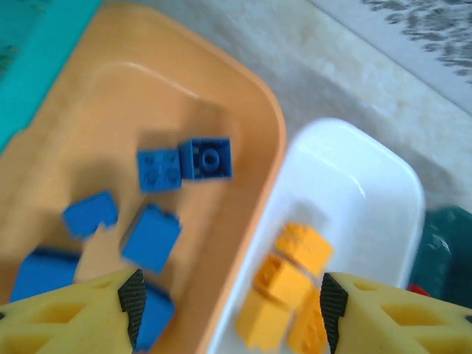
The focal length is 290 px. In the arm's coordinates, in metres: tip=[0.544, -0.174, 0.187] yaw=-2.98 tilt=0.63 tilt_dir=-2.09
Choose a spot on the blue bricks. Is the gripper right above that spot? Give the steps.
Blue bricks: at (150, 235)
Where the gripper would land: (159, 228)
Offset right in the picture ≈ -0.006 m
Offset up in the picture ≈ -0.005 m
Picture right, in the arm's axes = (cos(yaw), sin(yaw)) = (cos(-2.98), sin(-2.98)) = (-0.987, -0.161)
Picture up, in the arm's axes = (-sin(yaw), cos(yaw)) = (0.161, -0.987)
Move = offset right · picture right + offset up · picture up = -0.006 · (-0.987, -0.161) + (-0.005) · (0.161, -0.987) = (0.005, 0.006) m
Target = tip + move = (0.544, -0.174) + (0.005, 0.006) = (0.549, -0.168) m
Distance to move = √(0.005² + 0.006²) = 0.008 m
Lined up (within 0.02 m)? 0.008 < 0.02, so yes
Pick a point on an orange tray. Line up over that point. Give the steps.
Orange tray: at (273, 125)
Where the gripper would land: (159, 228)
Offset right in the picture ≈ 0.078 m
Offset up in the picture ≈ 0.077 m
Picture right, in the arm's axes = (cos(yaw), sin(yaw)) = (cos(-2.98), sin(-2.98)) = (-0.987, -0.161)
Picture up, in the arm's axes = (-sin(yaw), cos(yaw)) = (0.161, -0.987)
Move = offset right · picture right + offset up · picture up = 0.078 · (-0.987, -0.161) + 0.077 · (0.161, -0.987) = (-0.065, -0.089) m
Target = tip + move = (0.544, -0.174) + (-0.065, -0.089) = (0.479, -0.263) m
Distance to move = √((-0.065)² + (-0.089)²) = 0.110 m
Lined up to begin with (within 0.02 m)? 0.110 ≥ 0.02, so no
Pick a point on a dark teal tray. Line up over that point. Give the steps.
Dark teal tray: at (446, 243)
Where the gripper would land: (159, 228)
Offset right in the picture ≈ 0.366 m
Offset up in the picture ≈ -0.041 m
Picture right, in the arm's axes = (cos(yaw), sin(yaw)) = (cos(-2.98), sin(-2.98)) = (-0.987, -0.161)
Picture up, in the arm's axes = (-sin(yaw), cos(yaw)) = (0.161, -0.987)
Move = offset right · picture right + offset up · picture up = 0.366 · (-0.987, -0.161) + (-0.041) · (0.161, -0.987) = (-0.368, -0.018) m
Target = tip + move = (0.544, -0.174) + (-0.368, -0.018) = (0.176, -0.192) m
Distance to move = √((-0.368)² + (-0.018)²) = 0.368 m
Lined up to begin with (within 0.02 m)? 0.368 ≥ 0.02, so no
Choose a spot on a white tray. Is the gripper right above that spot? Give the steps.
White tray: at (398, 169)
Where the gripper would land: (159, 228)
Offset right in the picture ≈ 0.224 m
Offset up in the picture ≈ 0.049 m
Picture right, in the arm's axes = (cos(yaw), sin(yaw)) = (cos(-2.98), sin(-2.98)) = (-0.987, -0.161)
Picture up, in the arm's axes = (-sin(yaw), cos(yaw)) = (0.161, -0.987)
Move = offset right · picture right + offset up · picture up = 0.224 · (-0.987, -0.161) + 0.049 · (0.161, -0.987) = (-0.213, -0.084) m
Target = tip + move = (0.544, -0.174) + (-0.213, -0.084) = (0.331, -0.258) m
Distance to move = √((-0.213)² + (-0.084)²) = 0.229 m
Lined up (within 0.02 m)? 0.229 ≥ 0.02, so no
